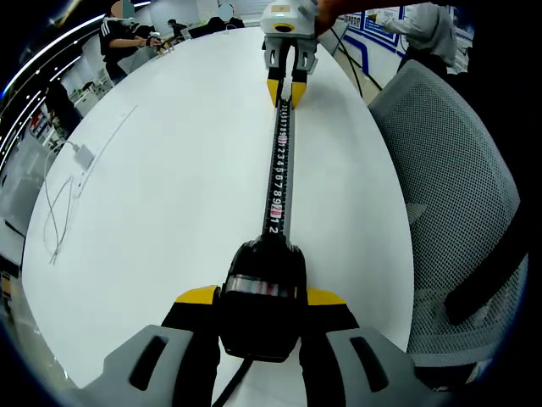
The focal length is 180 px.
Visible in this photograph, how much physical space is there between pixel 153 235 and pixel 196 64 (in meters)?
0.615

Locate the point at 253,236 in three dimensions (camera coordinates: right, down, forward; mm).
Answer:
(-13, 29, 176)

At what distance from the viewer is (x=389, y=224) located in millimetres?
175

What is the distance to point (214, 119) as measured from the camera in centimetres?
26.6

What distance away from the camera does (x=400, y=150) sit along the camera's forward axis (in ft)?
0.759

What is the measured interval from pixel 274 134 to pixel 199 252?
180 mm

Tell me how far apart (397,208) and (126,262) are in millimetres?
346

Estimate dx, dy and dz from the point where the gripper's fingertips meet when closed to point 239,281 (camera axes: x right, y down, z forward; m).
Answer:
(-0.016, -0.025, -0.042)

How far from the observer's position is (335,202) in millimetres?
189

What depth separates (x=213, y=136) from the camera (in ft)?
0.804

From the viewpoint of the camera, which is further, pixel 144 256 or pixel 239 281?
pixel 144 256

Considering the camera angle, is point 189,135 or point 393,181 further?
point 189,135

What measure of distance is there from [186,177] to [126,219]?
4.20 inches

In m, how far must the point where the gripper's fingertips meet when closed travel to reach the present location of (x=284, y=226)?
0.074

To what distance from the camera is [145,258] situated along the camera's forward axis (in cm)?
16.6

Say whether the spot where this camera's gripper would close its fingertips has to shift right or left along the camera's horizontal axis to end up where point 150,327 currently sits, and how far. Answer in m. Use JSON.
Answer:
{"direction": "left", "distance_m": 0.057}

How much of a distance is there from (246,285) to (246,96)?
1.097 feet

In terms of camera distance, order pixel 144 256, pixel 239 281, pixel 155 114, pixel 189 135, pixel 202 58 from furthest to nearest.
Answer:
pixel 202 58
pixel 155 114
pixel 189 135
pixel 144 256
pixel 239 281

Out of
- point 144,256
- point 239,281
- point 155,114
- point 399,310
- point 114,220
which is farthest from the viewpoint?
point 155,114

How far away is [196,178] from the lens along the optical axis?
21.1 centimetres

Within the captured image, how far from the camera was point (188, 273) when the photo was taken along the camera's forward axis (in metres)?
0.160

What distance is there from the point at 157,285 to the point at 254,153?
19.7cm

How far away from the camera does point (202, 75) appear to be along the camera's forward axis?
1.245ft

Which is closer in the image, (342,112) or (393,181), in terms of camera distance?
(393,181)

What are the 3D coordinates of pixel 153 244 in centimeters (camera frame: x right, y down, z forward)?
(-13.1, 4.3, 17.4)

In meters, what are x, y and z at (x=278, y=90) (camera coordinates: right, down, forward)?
(0.018, -0.195, 0.253)

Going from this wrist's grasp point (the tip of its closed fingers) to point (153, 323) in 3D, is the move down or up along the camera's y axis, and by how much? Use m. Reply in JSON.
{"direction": "down", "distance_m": 0.066}
